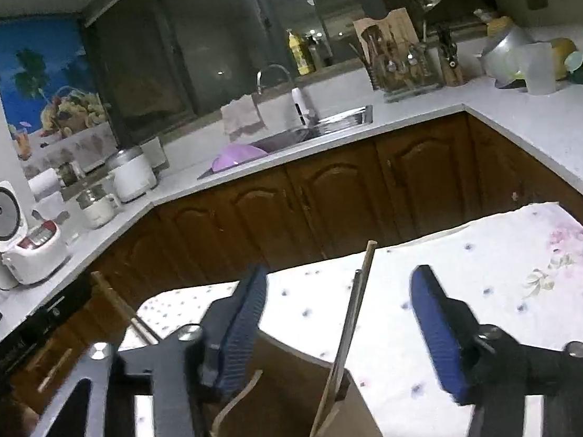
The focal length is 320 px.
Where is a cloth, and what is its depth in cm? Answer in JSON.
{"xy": [240, 116], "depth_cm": 172.3}
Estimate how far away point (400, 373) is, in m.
0.299
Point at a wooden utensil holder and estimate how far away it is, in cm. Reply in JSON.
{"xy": [263, 428], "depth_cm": 18.4}
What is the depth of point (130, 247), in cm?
118.0
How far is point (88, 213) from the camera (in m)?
1.242
